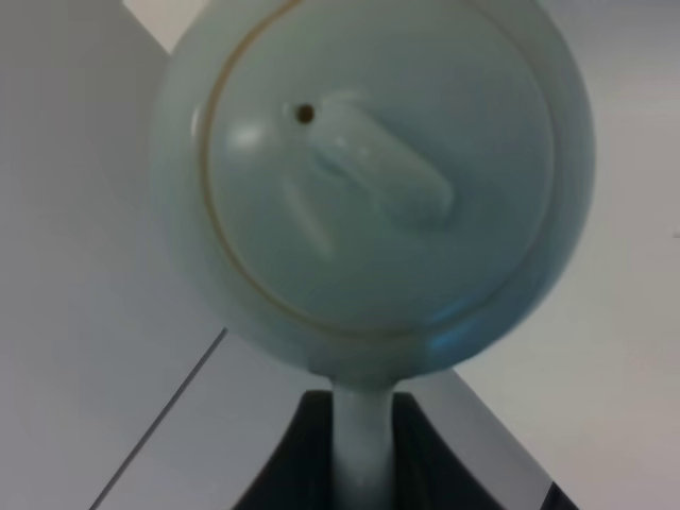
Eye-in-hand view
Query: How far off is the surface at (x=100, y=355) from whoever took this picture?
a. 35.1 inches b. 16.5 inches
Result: b. 16.5 inches
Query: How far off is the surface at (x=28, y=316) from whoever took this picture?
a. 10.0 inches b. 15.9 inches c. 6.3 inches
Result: b. 15.9 inches
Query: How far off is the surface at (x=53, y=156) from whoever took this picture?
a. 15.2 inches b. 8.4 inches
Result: a. 15.2 inches
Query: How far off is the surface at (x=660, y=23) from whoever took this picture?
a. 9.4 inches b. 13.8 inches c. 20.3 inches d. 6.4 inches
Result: d. 6.4 inches
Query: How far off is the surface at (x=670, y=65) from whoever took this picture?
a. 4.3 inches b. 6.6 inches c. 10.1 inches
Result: b. 6.6 inches
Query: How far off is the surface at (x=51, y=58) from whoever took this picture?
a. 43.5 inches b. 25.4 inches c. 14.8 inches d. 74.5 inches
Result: c. 14.8 inches
